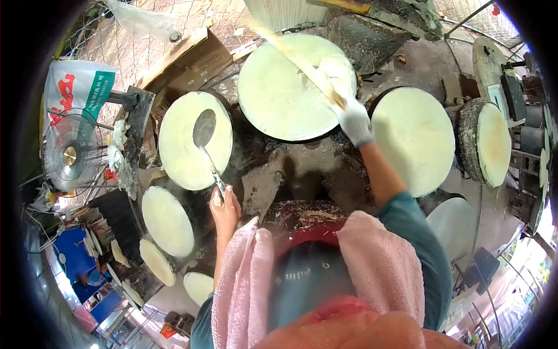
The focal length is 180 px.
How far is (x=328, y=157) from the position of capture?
4.265 feet

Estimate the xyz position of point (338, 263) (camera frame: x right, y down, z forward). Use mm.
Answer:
(66, 112, 235)

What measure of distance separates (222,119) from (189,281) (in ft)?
2.895

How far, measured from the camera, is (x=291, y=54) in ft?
1.534

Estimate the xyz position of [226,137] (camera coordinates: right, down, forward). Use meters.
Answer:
(-0.223, -0.163, 0.564)

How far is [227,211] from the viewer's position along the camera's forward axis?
37.7cm

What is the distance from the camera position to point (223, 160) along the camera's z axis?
1.910 ft

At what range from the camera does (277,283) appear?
0.223 metres

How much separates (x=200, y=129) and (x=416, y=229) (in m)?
0.499

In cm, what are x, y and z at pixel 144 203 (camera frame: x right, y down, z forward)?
(-76.2, 9.1, 68.0)

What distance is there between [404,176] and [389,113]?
0.710ft

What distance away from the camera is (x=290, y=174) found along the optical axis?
53.19 inches

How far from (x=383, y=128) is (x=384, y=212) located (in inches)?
11.39

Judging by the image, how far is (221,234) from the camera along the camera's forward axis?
38.1 centimetres

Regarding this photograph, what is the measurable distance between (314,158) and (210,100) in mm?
906

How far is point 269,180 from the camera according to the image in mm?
1395

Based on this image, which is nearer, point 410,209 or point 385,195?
point 410,209

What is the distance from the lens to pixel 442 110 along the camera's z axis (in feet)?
1.482

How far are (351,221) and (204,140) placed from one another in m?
0.375
